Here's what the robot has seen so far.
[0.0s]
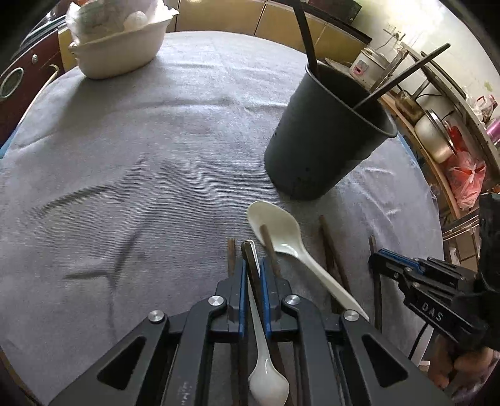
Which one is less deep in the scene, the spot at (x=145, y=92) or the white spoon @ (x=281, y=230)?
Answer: the white spoon @ (x=281, y=230)
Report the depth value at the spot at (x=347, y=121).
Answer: 9.0 centimetres
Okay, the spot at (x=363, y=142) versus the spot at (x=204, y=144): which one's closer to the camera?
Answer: the spot at (x=363, y=142)
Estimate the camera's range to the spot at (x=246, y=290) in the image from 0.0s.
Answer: 9.7 centimetres
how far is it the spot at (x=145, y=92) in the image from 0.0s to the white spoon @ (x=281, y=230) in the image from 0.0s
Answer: 23.5 centimetres
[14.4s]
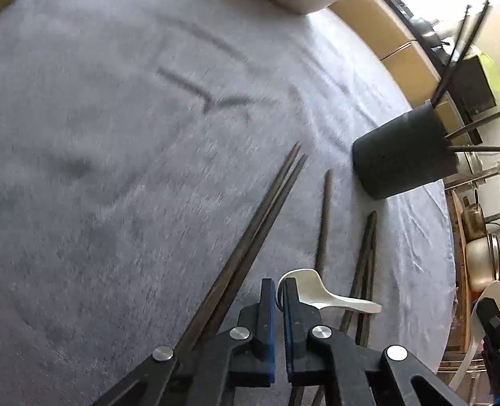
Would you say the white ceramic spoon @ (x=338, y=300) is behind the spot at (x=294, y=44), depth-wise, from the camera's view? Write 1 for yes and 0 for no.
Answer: 0
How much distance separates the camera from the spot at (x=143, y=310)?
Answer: 10.1 centimetres
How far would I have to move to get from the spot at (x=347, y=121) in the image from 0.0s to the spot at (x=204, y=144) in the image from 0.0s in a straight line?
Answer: 13.0 centimetres
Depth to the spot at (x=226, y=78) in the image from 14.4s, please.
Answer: 17.5 centimetres
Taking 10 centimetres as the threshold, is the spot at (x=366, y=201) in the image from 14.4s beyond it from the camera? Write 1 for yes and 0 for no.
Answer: 1
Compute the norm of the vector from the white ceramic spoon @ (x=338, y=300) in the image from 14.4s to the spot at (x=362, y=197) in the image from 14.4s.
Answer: 12.4 centimetres
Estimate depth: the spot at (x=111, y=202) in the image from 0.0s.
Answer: 12.8 centimetres
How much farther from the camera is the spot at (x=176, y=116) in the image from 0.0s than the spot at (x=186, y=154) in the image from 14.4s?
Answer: 4.0 centimetres
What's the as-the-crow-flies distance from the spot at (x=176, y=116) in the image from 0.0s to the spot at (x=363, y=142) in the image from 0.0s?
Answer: 18.1 centimetres
